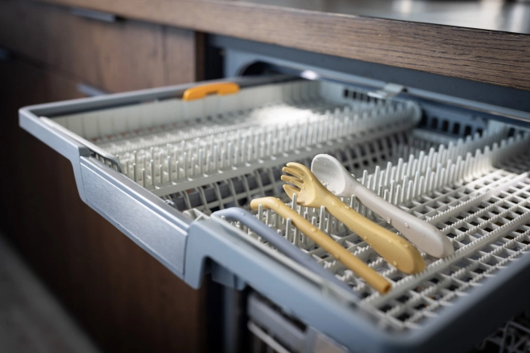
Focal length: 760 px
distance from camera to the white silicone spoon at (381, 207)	60.8 cm
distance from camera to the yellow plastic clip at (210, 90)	89.3 cm
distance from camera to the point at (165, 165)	72.6 cm
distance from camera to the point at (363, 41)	75.2 cm
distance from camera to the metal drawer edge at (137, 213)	58.9 cm
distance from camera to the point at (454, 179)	72.4 cm
